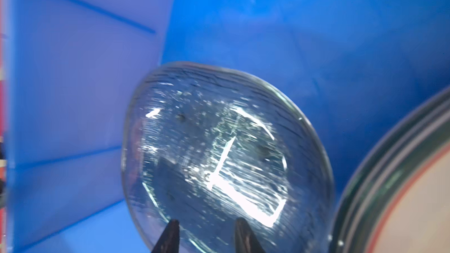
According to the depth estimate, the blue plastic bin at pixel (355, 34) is 0.095 meters from the camera.
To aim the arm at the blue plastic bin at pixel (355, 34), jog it 0.077 meters to the right and 0.082 meters up.
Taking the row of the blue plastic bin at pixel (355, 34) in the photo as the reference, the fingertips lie below it.
